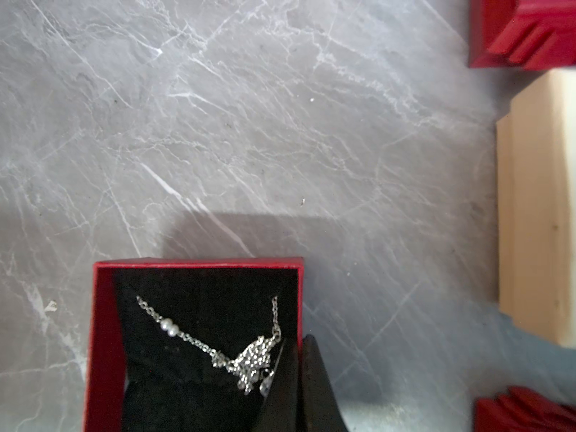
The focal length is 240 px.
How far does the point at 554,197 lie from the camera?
7.7 cm

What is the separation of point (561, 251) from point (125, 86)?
22.1 cm

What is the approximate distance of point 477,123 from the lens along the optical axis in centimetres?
11.5

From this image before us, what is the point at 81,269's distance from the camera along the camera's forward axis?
0.476 ft

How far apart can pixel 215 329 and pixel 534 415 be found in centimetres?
13.4

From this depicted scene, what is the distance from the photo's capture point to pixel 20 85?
16.7 cm

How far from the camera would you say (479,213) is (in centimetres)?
11.1

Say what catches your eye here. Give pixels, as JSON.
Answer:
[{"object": "silver necklace", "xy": [247, 360]}]

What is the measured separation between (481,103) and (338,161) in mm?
76

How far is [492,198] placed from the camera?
110 millimetres

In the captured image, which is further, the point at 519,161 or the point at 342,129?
the point at 342,129

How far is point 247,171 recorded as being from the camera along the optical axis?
0.13 meters

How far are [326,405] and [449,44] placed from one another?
0.16 metres

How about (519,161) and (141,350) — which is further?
(141,350)

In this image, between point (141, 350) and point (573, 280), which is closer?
point (573, 280)

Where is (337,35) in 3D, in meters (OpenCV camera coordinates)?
(0.028, -0.094, 0.132)

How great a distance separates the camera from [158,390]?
11.7 centimetres

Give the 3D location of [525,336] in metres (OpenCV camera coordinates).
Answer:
(0.106, 0.050, 0.103)
